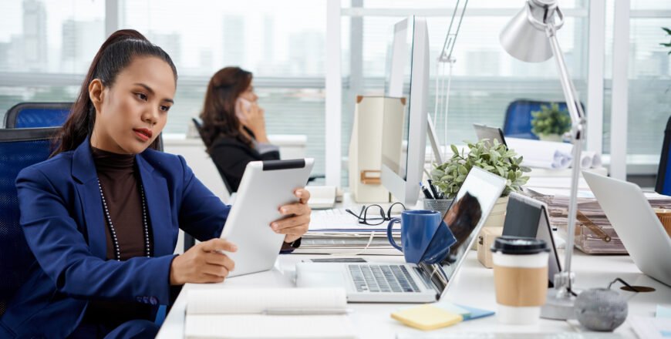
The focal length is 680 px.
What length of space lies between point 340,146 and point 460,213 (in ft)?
8.20

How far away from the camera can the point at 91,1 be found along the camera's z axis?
14.5 ft

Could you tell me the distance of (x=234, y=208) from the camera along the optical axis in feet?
3.82

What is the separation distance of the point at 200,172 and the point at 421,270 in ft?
10.2

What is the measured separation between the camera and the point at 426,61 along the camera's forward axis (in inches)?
65.1

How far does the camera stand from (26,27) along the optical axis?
178 inches

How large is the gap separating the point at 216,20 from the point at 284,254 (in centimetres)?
333

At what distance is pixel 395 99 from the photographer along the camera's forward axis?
213 centimetres

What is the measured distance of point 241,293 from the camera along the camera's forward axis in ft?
3.24

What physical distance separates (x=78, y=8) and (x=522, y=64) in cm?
289

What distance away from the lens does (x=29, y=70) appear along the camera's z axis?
4508 millimetres

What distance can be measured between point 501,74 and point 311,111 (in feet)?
4.12

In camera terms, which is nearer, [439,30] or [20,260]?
[20,260]

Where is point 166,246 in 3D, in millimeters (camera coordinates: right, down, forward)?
(-371, 168, 1494)

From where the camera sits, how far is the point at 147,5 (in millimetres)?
4465

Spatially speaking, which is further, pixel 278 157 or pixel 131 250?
pixel 278 157

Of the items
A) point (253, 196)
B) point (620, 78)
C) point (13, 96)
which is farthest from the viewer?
point (13, 96)

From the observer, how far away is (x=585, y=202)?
150 cm

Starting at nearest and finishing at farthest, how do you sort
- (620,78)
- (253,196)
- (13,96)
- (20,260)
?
(253,196), (20,260), (620,78), (13,96)

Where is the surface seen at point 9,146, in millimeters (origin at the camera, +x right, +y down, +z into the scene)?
(-716, -50, 1496)

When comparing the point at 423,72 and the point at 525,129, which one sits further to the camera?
the point at 525,129

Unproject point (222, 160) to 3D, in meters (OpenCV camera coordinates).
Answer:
(-0.58, -0.05, 3.47)

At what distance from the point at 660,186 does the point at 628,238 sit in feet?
3.70
